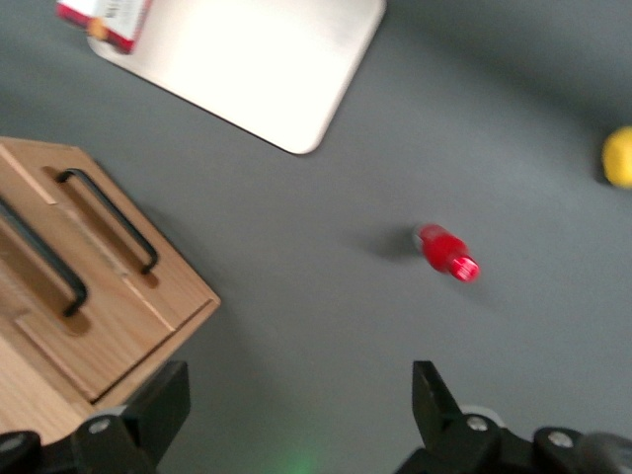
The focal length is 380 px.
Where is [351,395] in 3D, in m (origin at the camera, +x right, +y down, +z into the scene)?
(0.053, 0.276, 0.661)

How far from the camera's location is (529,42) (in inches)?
21.61

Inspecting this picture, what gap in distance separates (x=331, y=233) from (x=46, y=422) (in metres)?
0.419

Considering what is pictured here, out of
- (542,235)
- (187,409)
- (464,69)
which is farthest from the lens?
(542,235)

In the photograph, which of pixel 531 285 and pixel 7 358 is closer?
pixel 7 358

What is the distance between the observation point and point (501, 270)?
2.001 ft

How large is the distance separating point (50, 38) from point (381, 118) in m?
0.523

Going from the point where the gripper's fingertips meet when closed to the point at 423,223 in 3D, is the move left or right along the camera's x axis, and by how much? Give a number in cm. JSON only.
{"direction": "right", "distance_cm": 17.2}

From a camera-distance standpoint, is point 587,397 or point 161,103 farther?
point 587,397

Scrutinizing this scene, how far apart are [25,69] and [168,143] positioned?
0.249 m

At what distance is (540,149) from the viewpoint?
57.5cm

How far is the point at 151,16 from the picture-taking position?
0.566 meters

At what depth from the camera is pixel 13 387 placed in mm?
305

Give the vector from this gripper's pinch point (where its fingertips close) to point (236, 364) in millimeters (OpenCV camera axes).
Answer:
(-137, 169, 507)

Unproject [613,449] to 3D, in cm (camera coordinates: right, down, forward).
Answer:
(6.5, 4.7, 8.4)

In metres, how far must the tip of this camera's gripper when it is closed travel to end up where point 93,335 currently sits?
0.307

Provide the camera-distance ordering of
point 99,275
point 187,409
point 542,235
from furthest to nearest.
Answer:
point 542,235 > point 99,275 > point 187,409

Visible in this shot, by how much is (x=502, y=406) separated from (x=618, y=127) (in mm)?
483

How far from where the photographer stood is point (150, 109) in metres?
0.592

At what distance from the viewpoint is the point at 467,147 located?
0.579 meters

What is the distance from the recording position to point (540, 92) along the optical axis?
0.560m

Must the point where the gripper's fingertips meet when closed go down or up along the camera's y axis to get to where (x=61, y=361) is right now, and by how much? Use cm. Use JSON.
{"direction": "down", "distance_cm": 5.4}

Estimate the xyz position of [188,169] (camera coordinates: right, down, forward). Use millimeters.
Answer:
(-212, -109, 606)

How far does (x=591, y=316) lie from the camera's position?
61.6cm

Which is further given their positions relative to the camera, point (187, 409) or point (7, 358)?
point (7, 358)

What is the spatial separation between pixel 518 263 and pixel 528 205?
0.092 meters

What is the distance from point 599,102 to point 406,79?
288mm
